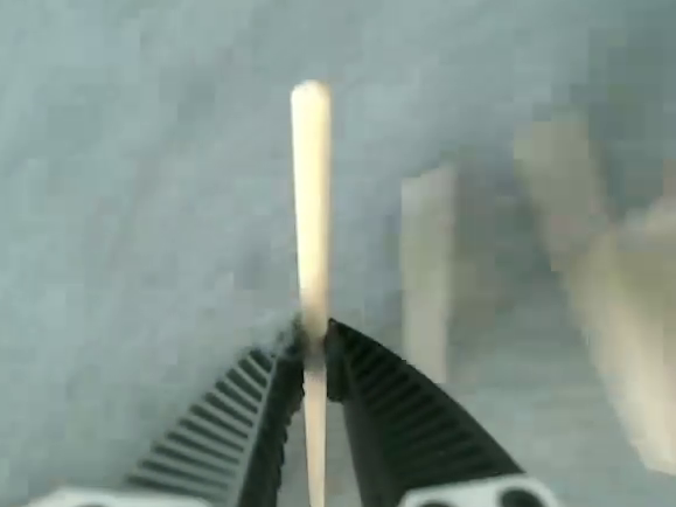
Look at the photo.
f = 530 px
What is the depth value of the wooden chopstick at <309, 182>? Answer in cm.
10 cm.

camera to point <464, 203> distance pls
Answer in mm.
192 mm.

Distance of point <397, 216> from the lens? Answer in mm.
192 mm.

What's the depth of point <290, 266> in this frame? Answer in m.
0.20 m.

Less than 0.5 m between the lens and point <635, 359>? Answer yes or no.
Yes.

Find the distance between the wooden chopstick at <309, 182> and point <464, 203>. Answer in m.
0.11 m.

